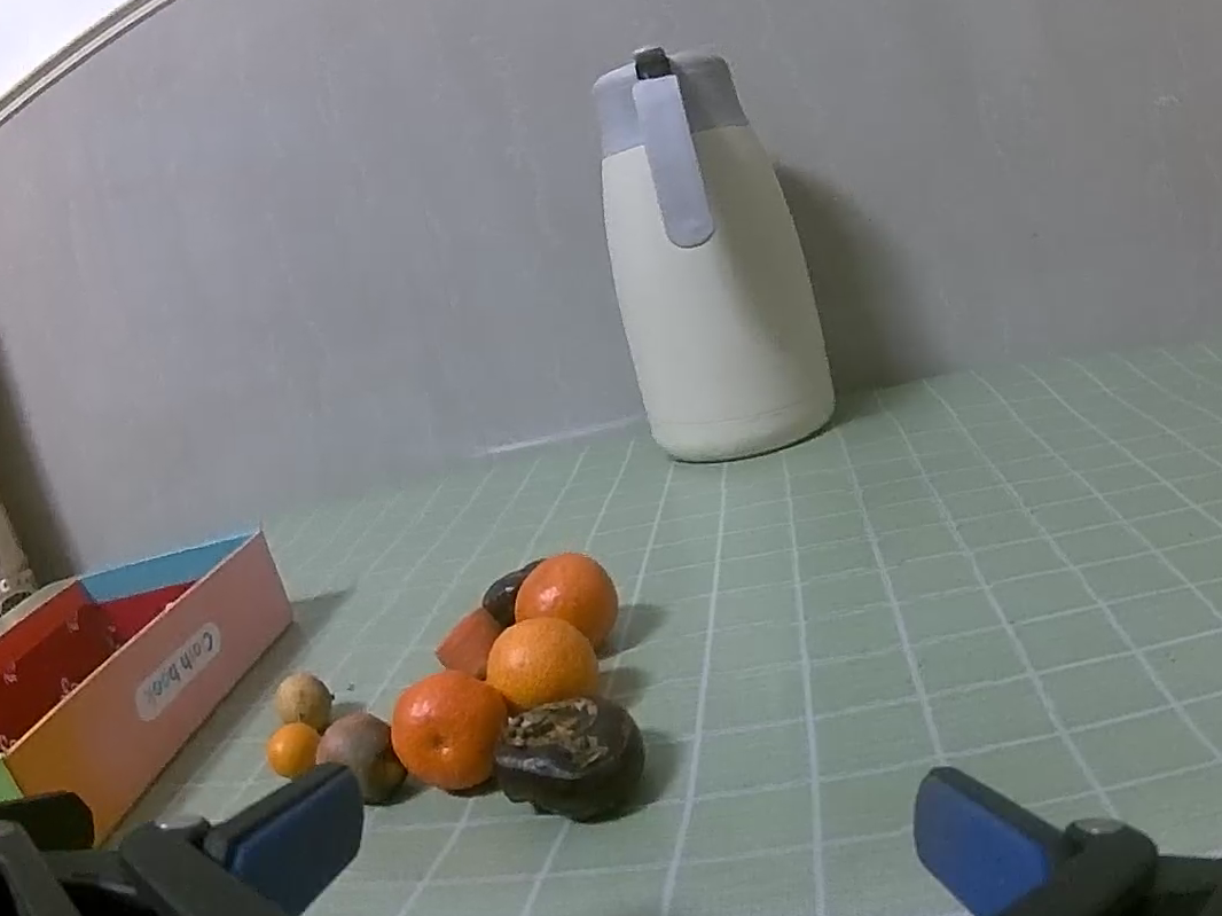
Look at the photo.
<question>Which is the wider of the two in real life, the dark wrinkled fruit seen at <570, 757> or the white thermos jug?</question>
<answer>The white thermos jug.</answer>
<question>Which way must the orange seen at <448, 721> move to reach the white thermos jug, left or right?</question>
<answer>Right.</answer>
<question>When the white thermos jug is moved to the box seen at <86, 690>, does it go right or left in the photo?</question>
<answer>Left.</answer>
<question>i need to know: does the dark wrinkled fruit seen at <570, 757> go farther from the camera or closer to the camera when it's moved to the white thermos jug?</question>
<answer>Farther.</answer>
